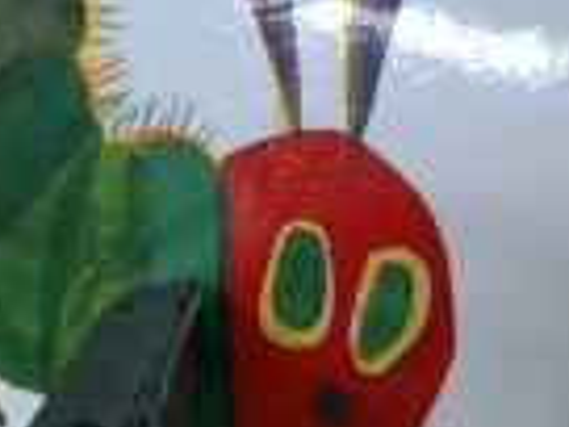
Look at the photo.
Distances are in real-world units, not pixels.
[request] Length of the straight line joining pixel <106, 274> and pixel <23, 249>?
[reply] 0.4 inches
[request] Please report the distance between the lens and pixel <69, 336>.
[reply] 4.0 inches
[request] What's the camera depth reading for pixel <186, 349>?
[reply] 3.3 inches
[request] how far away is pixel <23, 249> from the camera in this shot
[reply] 4.0 inches
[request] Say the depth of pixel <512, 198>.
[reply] 3.2 inches
